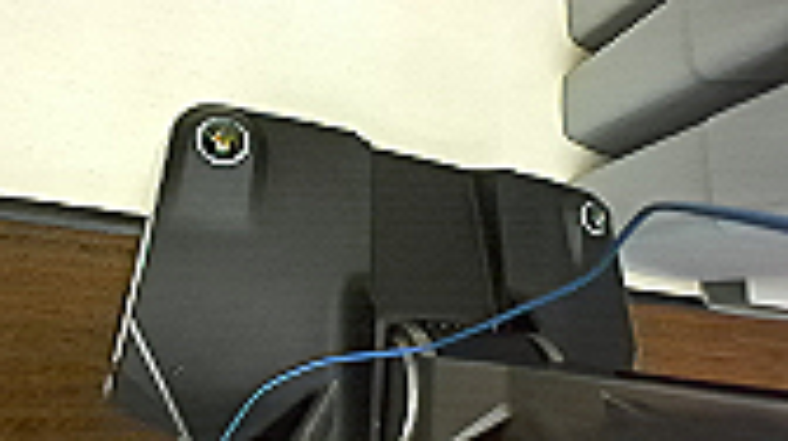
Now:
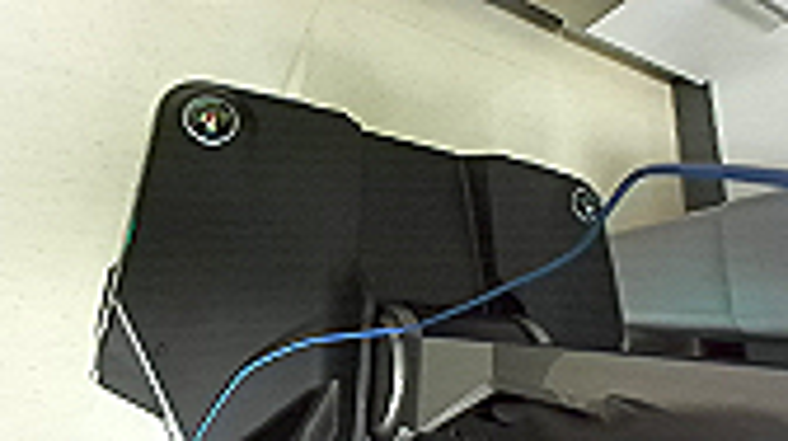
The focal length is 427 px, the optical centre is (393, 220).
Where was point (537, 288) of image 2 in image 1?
[549, 308]
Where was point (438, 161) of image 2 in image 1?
[445, 176]
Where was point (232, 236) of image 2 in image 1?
[246, 257]
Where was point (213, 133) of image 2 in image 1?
[224, 152]
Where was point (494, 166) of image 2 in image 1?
[502, 180]
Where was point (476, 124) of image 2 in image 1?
[480, 135]
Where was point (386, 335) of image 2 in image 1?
[401, 355]
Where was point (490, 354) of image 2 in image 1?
[504, 377]
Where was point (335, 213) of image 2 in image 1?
[347, 231]
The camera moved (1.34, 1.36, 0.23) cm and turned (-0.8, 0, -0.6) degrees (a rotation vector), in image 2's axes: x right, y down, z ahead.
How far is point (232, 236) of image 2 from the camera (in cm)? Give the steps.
Match in image 1: (246, 257)
Lens distortion: small
With the camera's turn undone = (246, 257) rotated by (0.8, 0, 0.6) degrees = (246, 249)
Disparity in x = 246 - 232 = 14 px
Pixels from centre = 246 - 393 = -147 px
Depth = (focal length * move right - pixels from centre * move ahead) / disparity = (427 * 1.34 - (-147) * 0.23) / 14 = (572.18 - (-33.81)) / 14 = 605.99 / 14 = 43.3 cm
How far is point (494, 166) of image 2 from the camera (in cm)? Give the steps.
Match in image 1: (502, 180)
Lens distortion: small
With the camera's turn undone = (502, 180) rotated by (0.8, 0, 0.6) degrees = (503, 175)
Disparity in x = 503 - 494 = 9 px, too small to triangulate
Depth by eye ≈ 60.8 cm
